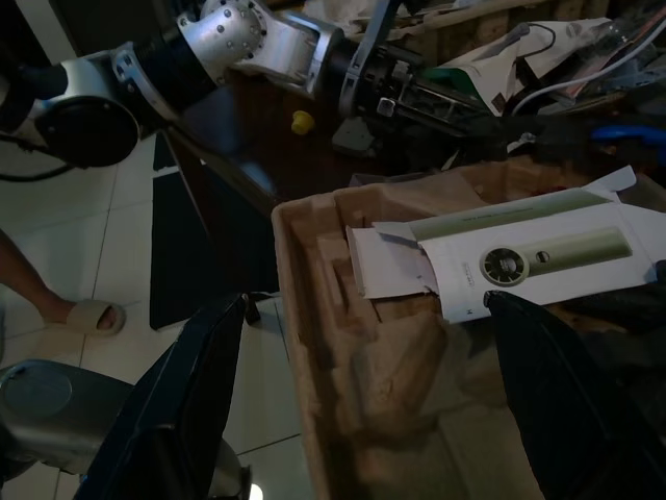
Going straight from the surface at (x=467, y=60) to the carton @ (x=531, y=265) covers 22.4cm.
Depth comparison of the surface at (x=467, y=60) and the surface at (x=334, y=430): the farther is the surface at (x=467, y=60).
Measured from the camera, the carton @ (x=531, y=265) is 22.3cm away.
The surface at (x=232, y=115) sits 59.8cm from the camera.
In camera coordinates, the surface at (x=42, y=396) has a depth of 35.5cm.
